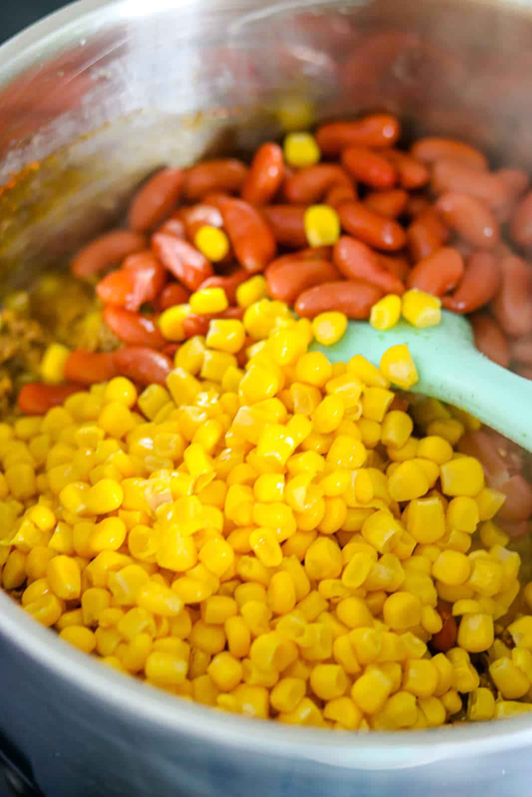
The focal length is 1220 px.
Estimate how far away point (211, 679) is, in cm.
21.2
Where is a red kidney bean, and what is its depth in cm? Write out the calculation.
Location: (339, 299)
Endpoints: (295, 303), (382, 294)
Span in the image = √((382 − 295)² + (303 − 294)²) = 87 px
Real span ≈ 1.8 cm
Depth = focal length × real span ÷ span in the image = 1220 × 1.8 ÷ 87 = 25.2 cm
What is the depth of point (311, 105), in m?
0.29
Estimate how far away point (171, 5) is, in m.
0.26
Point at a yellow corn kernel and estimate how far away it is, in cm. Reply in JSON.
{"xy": [371, 691], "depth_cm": 20.7}
